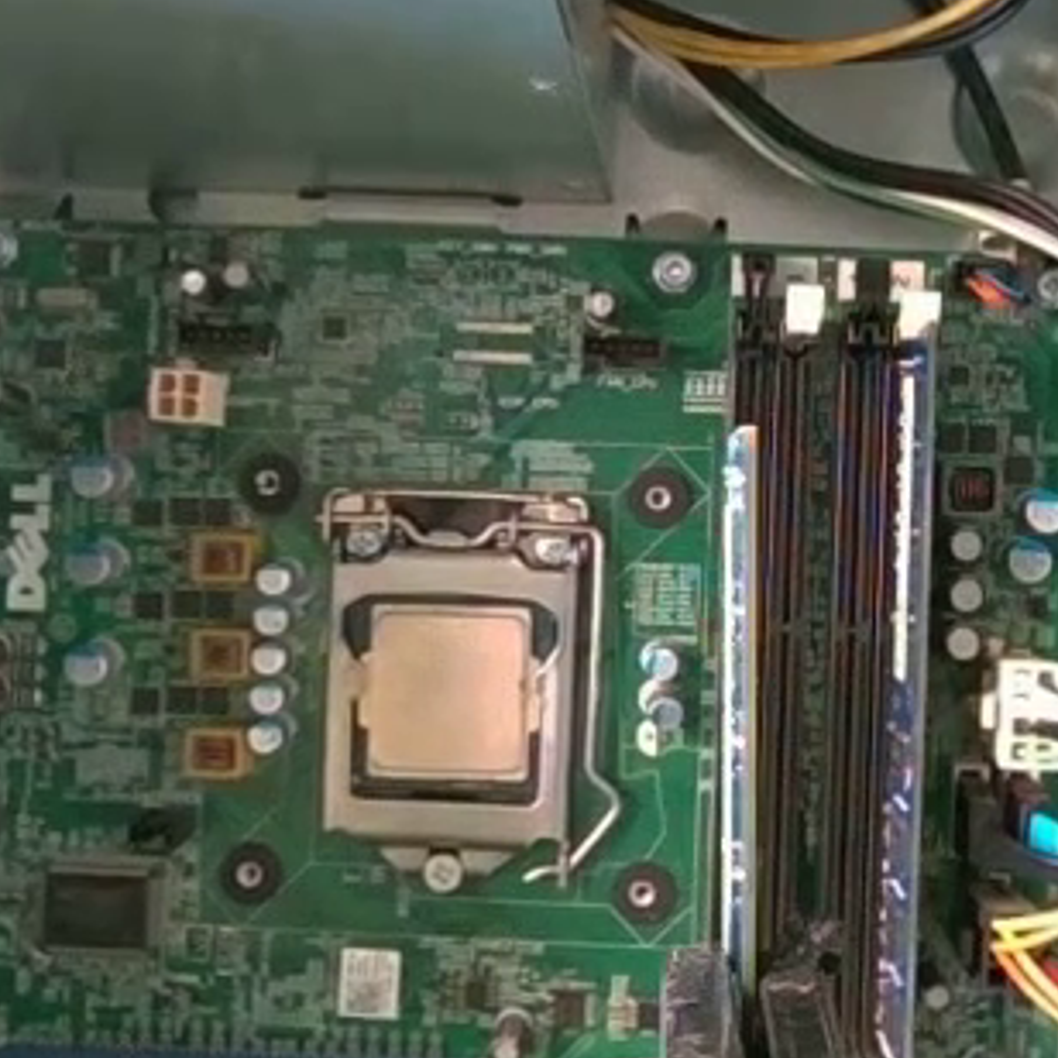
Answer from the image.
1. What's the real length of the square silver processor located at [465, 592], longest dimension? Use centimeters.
about 7.3 cm
